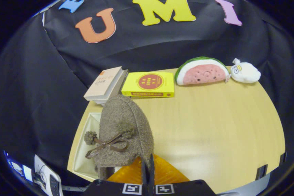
the yellow book at pixel (149, 84) size along longest axis = 10.4 inches
sensor-to-yellow book at pixel (149, 84) distance = 22.0 inches
